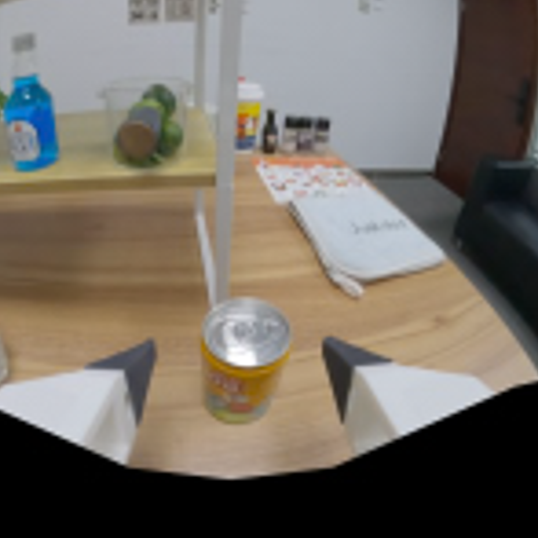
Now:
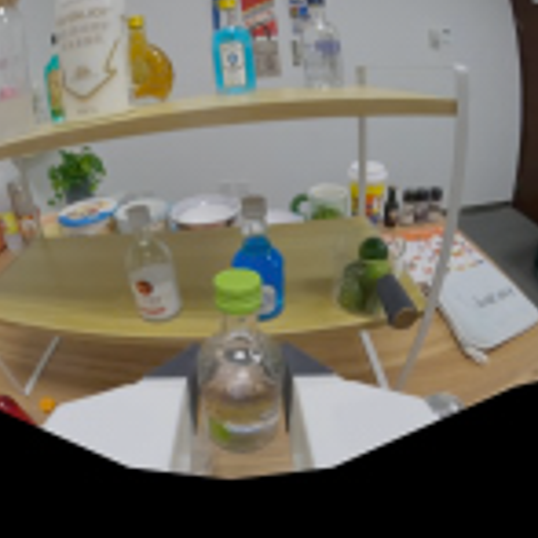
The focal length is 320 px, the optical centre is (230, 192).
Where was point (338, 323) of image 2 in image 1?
[103, 174]
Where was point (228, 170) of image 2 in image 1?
hidden
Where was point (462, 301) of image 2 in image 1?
[336, 225]
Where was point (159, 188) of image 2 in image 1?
hidden
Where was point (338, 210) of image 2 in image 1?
hidden
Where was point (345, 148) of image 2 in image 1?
hidden
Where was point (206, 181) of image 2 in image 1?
hidden
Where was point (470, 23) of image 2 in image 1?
out of view
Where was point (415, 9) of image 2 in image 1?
out of view
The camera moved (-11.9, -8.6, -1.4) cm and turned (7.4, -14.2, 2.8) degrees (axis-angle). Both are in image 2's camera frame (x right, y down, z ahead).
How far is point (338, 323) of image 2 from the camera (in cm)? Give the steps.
In image 1: (103, 174)
Lens distortion: too large to triangulate
Depth ≈ 22.7 cm
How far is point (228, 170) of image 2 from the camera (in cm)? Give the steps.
In image 1: hidden, so can't triangulate
Depth ≈ 207.9 cm
